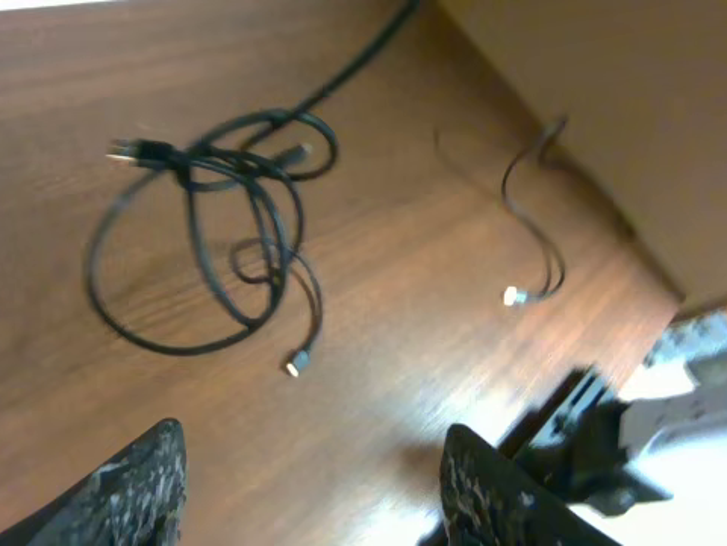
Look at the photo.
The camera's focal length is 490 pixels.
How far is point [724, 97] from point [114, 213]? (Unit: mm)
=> They're about 854 mm apart.
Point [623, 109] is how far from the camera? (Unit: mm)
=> About 863 mm from the camera.
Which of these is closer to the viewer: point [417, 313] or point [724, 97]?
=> Point [417, 313].
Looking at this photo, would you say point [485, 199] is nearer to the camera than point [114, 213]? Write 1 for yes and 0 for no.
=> 0
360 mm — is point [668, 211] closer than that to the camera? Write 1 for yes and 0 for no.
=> 0
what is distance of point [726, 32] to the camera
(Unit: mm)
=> Depth: 731 mm.
